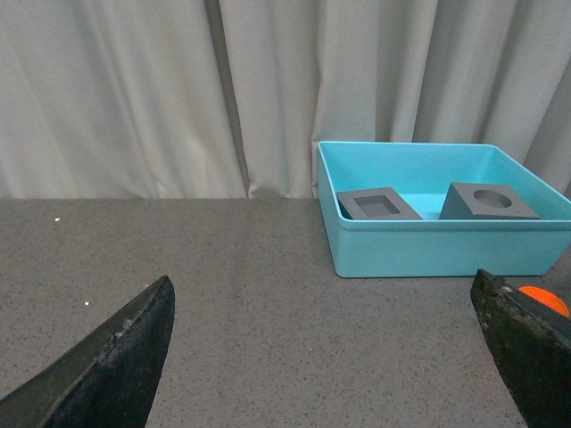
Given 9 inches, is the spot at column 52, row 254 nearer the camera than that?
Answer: no
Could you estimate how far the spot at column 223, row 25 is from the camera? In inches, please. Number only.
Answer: 19.3
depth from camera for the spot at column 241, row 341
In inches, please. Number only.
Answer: 15.6
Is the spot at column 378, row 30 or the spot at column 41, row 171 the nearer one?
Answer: spot at column 378, row 30
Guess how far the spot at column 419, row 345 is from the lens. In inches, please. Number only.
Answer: 15.6
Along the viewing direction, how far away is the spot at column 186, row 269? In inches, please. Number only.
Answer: 19.4
